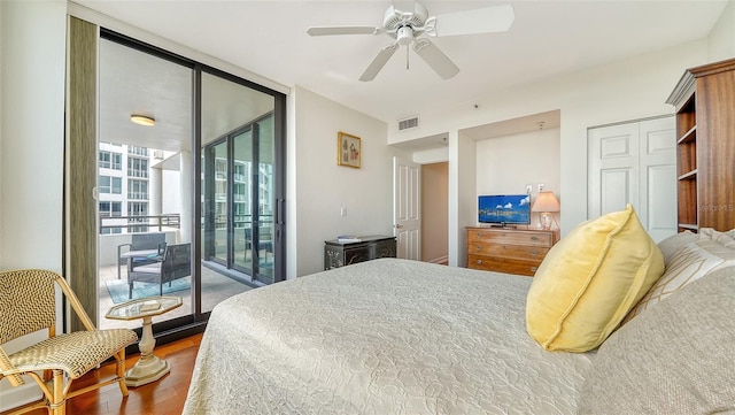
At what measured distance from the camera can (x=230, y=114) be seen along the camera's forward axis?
3.28 m

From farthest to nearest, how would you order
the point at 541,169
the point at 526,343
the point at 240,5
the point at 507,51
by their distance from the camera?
the point at 541,169
the point at 507,51
the point at 240,5
the point at 526,343

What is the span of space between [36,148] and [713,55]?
192 inches

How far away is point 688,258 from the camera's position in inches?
30.5

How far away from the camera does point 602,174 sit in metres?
2.93

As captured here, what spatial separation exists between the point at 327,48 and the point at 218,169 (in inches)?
70.8

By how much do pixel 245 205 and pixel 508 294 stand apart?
2.89 metres

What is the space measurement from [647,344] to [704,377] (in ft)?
0.40

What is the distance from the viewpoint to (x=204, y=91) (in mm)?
2814

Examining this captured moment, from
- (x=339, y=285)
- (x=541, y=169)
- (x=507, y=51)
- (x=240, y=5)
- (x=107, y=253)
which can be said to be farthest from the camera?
(x=541, y=169)

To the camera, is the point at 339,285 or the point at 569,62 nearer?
the point at 339,285

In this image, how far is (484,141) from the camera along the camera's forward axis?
14.1ft

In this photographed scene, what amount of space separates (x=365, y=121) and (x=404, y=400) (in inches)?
154

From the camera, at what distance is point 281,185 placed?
3297 mm

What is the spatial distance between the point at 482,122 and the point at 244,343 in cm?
357

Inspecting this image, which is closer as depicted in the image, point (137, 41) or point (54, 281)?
point (54, 281)

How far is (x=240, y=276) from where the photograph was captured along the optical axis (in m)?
3.49

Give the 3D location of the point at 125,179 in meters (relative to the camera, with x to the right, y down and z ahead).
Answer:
(-2.69, -0.31, 3.09)

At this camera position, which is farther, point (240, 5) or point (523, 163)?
point (523, 163)

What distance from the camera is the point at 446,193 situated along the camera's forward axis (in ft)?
20.5

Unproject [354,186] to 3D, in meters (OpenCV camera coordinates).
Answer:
(-0.19, -0.29, 3.94)

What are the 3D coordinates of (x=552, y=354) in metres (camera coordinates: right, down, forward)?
(0.52, 0.42, 0.79)

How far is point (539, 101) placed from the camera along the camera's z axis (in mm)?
3176
